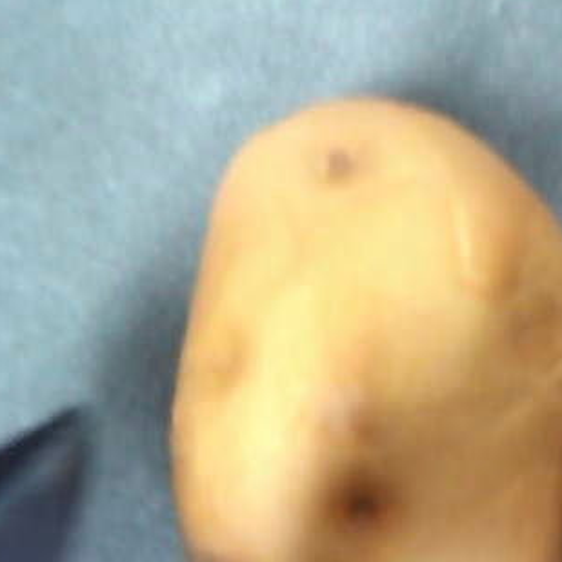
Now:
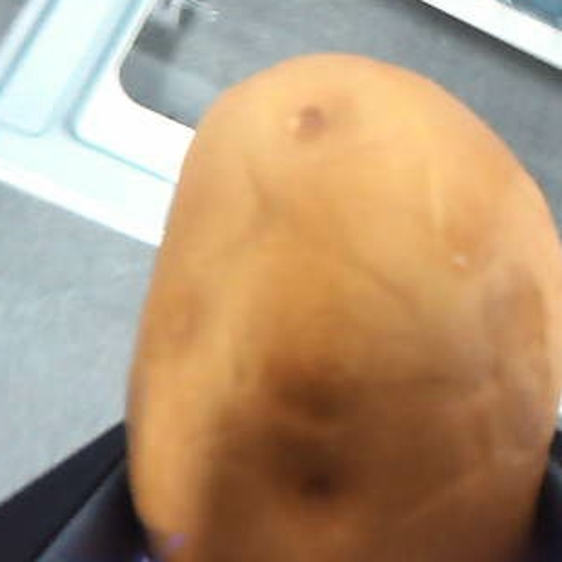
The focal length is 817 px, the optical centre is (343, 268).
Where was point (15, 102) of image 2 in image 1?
out of view
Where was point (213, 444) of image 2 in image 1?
moved
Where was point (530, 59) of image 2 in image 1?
out of view
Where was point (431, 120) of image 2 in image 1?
moved
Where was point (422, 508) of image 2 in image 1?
moved
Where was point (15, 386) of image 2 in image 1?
out of view
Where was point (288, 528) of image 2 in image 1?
moved
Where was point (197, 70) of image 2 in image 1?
out of view
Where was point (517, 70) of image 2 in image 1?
out of view
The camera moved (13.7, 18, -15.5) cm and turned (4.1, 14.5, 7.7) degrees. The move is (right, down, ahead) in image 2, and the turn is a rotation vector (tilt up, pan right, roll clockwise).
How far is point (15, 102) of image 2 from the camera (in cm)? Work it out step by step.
Match in image 1: out of view, so can't triangulate
Estimated depth ≈ 25.1 cm
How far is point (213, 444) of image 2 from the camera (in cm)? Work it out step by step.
Match in image 1: it moved, so can't triangulate
Estimated depth ≈ 8.6 cm
